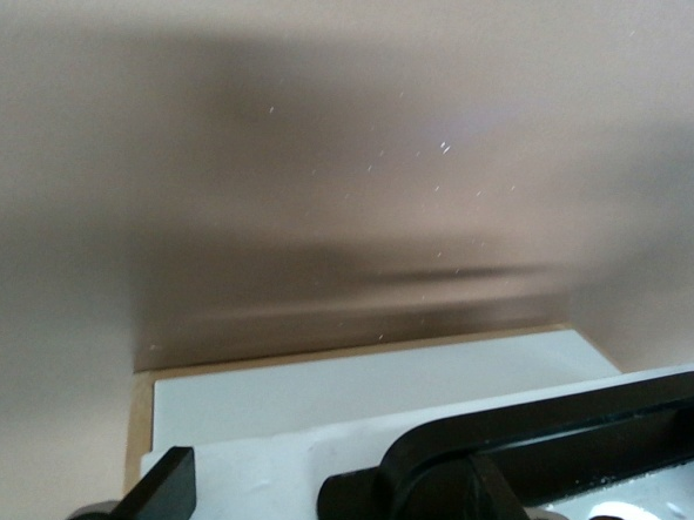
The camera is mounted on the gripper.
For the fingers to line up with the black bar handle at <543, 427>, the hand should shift 7.7 cm to the right.
